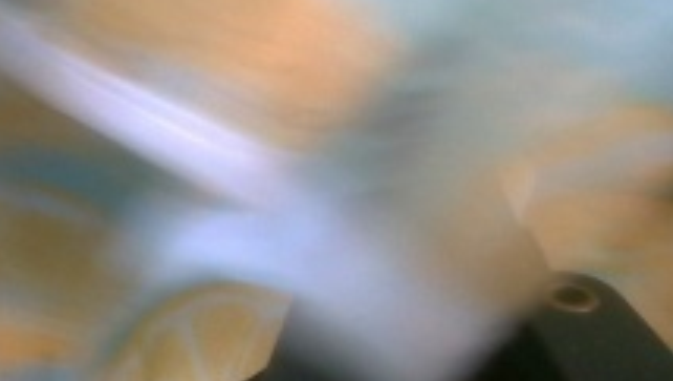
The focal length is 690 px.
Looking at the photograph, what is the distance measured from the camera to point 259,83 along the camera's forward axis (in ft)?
0.532

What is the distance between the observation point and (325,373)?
0.064 metres

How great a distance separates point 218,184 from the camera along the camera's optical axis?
159mm

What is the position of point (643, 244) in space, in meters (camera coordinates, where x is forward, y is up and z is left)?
(0.166, -0.013, -0.075)

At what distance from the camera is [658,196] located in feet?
0.545

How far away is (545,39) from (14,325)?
14.4 cm

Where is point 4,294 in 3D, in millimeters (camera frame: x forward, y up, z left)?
(164, -24, 77)

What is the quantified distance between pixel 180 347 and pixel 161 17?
3.07 inches

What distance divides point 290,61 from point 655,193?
0.095 metres

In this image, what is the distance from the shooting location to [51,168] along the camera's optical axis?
163mm

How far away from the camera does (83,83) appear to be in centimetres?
16.2

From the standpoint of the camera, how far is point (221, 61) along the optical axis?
0.534 feet

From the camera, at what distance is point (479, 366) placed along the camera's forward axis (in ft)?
0.246

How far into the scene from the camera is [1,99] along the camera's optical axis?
0.163m

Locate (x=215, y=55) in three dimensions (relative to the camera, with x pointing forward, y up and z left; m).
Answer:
(0.163, 0.033, 0.029)

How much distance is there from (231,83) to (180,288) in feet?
0.161
